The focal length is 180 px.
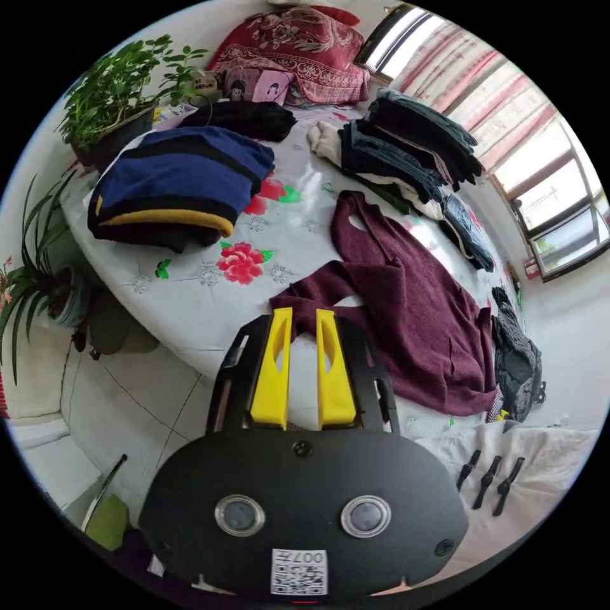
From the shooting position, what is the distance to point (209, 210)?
20.3 cm

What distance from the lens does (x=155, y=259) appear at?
0.789 feet

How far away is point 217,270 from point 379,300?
30.0 cm

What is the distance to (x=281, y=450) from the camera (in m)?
0.05

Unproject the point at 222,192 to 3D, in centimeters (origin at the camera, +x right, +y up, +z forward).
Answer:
(-12.3, 17.1, 21.3)

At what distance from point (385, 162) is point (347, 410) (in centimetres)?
61.9

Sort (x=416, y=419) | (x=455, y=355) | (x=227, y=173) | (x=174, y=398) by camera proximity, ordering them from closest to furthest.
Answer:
(x=227, y=173)
(x=416, y=419)
(x=455, y=355)
(x=174, y=398)

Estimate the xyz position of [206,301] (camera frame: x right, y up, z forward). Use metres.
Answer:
(-0.157, 0.014, 0.257)

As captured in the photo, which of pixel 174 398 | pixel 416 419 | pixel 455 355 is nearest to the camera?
pixel 416 419

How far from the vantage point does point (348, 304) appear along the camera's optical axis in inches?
13.43

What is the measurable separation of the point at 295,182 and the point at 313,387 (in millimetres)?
461

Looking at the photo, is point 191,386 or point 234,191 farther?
point 191,386

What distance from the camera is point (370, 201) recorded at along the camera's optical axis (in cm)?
46.7

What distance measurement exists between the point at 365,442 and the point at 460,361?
0.57 meters

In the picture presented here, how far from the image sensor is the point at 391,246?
41.7 centimetres

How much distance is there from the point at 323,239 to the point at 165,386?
1203mm

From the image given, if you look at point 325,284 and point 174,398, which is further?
point 174,398

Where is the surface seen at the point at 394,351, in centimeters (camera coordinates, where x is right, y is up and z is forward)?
(17.7, -8.3, 32.7)

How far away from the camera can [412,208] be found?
554 millimetres

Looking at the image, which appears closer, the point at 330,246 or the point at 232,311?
the point at 232,311

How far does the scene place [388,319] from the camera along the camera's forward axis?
12.68 inches

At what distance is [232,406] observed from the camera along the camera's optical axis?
0.205ft

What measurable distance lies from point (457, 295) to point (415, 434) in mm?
448
